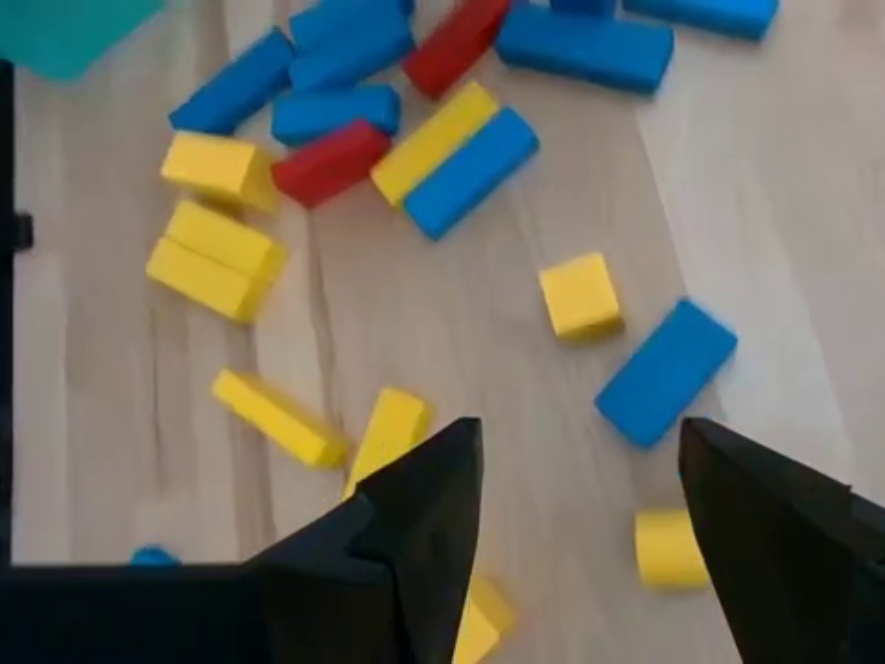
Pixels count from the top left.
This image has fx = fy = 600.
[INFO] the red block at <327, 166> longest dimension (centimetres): 6.4
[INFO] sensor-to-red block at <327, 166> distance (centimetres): 32.1
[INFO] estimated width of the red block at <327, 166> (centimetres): 2.8
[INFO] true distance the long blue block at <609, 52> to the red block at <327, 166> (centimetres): 15.9
